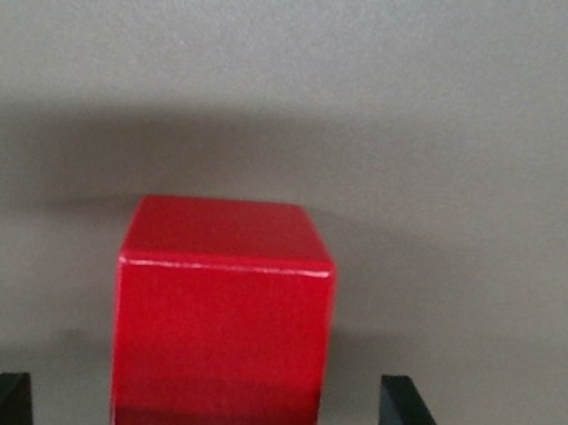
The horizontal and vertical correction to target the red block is 0.3 in right and 1.7 in up.
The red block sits 4.8 in from the camera.
